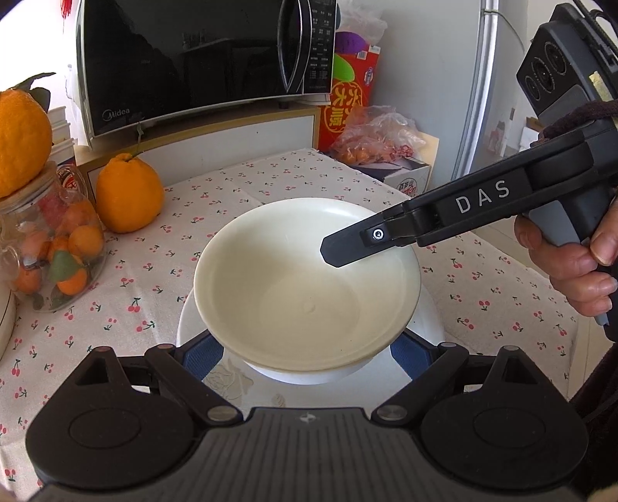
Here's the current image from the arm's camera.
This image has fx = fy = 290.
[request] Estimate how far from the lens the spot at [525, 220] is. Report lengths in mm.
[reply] 109 mm
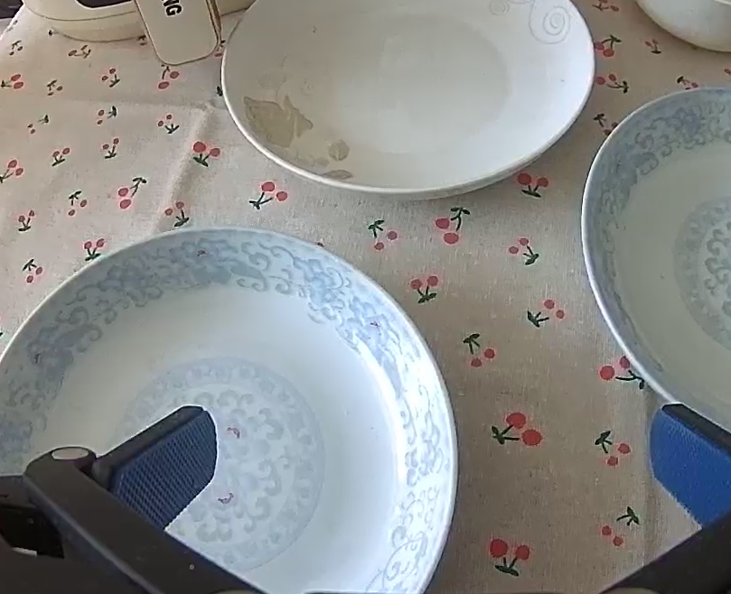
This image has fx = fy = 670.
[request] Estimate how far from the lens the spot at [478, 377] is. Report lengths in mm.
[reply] 240 mm
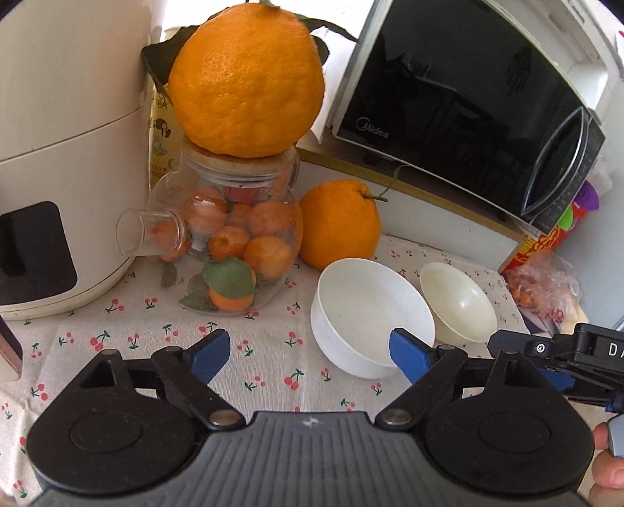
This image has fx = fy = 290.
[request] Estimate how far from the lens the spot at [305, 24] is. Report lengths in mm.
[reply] 136 mm
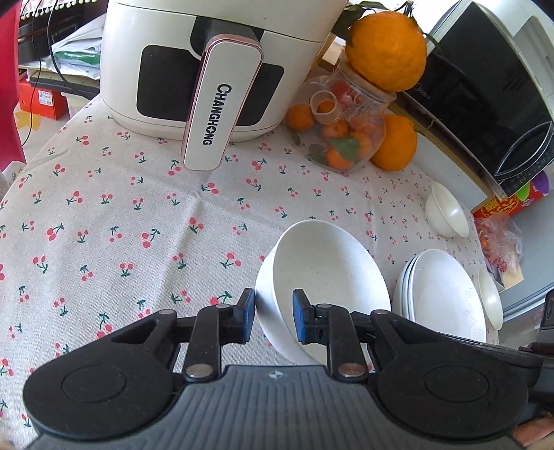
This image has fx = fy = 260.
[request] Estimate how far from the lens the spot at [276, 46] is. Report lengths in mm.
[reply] 169 mm
